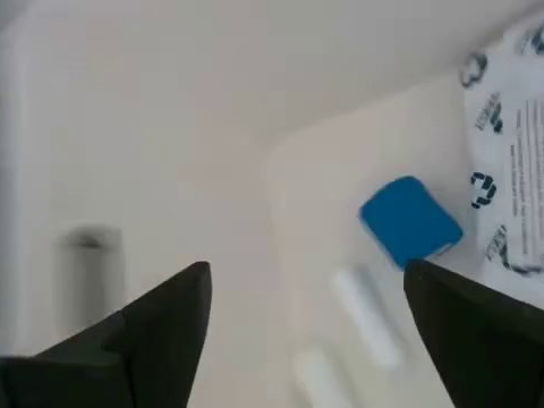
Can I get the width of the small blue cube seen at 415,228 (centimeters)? 4.4 cm
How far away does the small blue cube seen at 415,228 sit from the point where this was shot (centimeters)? 24.2 cm
